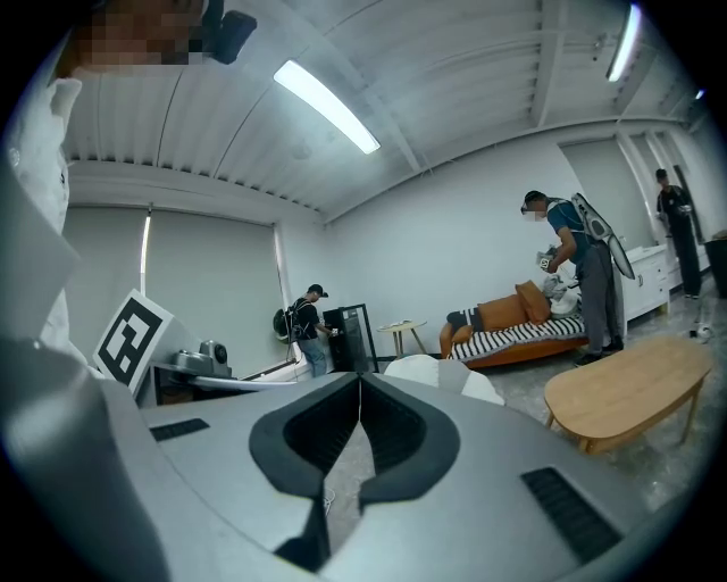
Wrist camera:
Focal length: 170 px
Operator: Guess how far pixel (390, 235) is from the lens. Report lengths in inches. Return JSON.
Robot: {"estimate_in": 103.9}
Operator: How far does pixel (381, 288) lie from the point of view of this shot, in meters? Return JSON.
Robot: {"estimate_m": 2.760}
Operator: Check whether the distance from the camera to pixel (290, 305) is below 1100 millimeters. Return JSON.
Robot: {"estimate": false}
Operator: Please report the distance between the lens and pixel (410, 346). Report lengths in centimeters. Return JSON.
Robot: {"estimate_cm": 253.9}
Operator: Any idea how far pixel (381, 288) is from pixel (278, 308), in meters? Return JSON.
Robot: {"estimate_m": 1.602}
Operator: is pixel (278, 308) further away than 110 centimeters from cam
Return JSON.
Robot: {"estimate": true}
